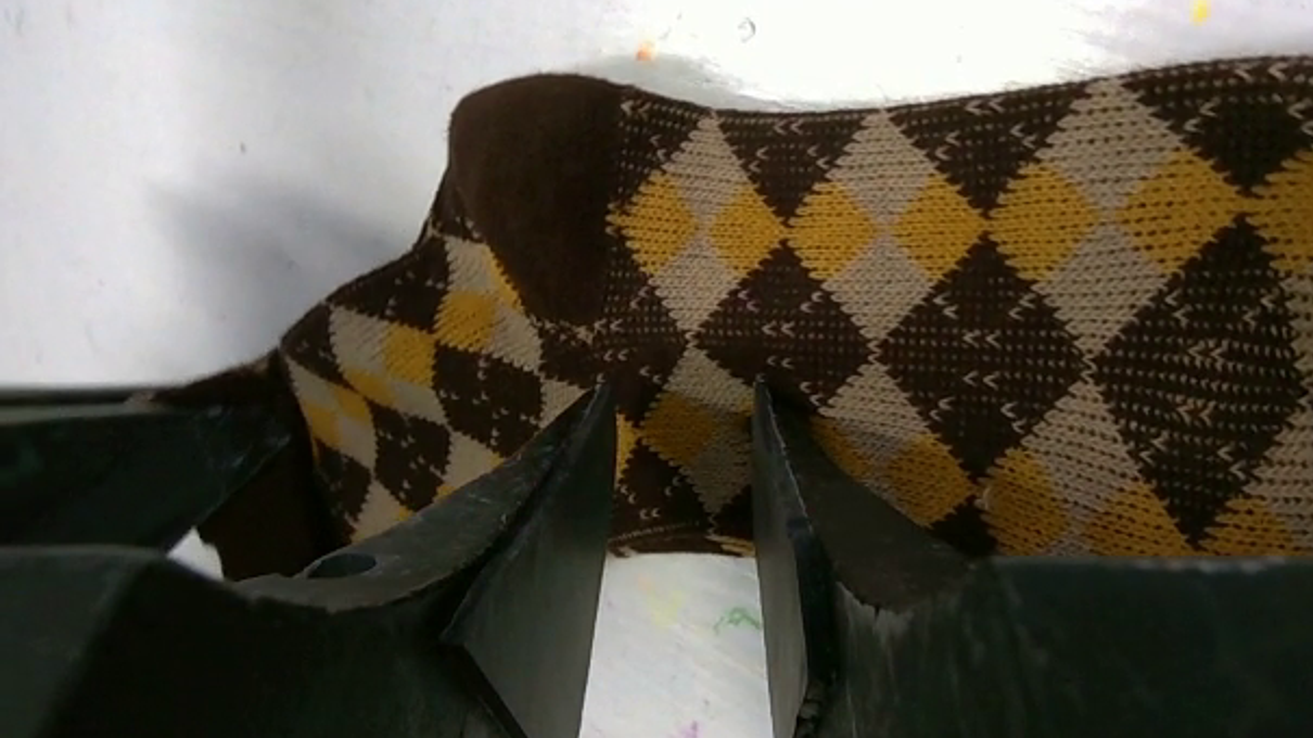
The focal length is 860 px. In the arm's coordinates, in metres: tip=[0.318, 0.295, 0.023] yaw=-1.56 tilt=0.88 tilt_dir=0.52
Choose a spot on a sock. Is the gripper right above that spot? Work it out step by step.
Sock: pixel (934, 270)
Going straight down, the gripper lands at: (689, 411)
Gap right in the picture: about 0.043 m
Gap up in the picture: about 0.028 m
Picture right, in the arm's axes = (cos(yaw), sin(yaw)) = (cos(-1.56), sin(-1.56)) = (0.011, -1.000)
Picture up, in the arm's axes = (-sin(yaw), cos(yaw)) = (1.000, 0.011)
Move = gap right * picture right + gap up * picture up = 0.043 * (0.011, -1.000) + 0.028 * (1.000, 0.011) = (0.028, -0.043) m
Target = tip + move = (0.318, 0.295) + (0.028, -0.043) = (0.346, 0.252) m
Distance to move = sqrt(0.028^2 + (-0.043)^2) = 0.051 m
Lined up (within 0.02 m)? 0.051 >= 0.02, so no
